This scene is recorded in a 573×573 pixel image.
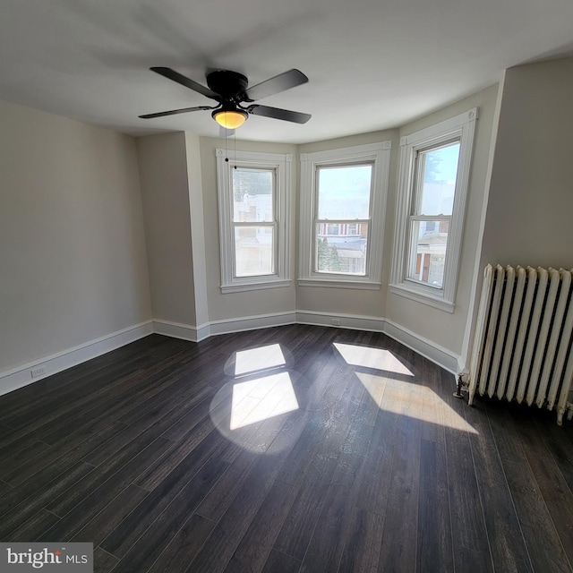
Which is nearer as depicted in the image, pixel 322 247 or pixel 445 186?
pixel 445 186

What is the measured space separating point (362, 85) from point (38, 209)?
10.1 ft

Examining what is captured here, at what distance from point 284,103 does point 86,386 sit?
3174mm

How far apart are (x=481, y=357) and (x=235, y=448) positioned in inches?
79.1

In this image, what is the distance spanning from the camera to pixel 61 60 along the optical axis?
1870mm

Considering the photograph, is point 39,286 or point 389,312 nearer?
point 39,286

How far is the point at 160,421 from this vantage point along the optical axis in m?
2.25

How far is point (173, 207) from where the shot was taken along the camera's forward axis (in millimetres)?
3576

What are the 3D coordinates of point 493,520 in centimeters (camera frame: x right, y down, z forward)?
(106, 119, 149)

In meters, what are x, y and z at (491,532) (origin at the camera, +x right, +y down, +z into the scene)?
(1.00, 1.21, 1.43)

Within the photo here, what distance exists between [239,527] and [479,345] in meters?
2.12

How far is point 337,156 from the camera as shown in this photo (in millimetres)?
3773

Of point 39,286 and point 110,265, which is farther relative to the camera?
point 110,265

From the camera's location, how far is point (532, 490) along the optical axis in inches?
65.5

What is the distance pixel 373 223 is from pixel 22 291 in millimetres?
3799

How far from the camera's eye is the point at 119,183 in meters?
3.49

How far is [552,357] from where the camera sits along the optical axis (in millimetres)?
2123

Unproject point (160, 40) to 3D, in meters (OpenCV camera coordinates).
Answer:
(-0.72, -1.41, 1.67)

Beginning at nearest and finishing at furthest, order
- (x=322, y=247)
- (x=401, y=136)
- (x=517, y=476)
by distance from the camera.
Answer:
(x=517, y=476), (x=401, y=136), (x=322, y=247)

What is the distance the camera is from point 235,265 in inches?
158

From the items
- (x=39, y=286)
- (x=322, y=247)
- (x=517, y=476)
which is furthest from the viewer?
(x=322, y=247)

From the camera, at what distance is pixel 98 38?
1.66 metres

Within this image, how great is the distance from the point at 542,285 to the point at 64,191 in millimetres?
4236
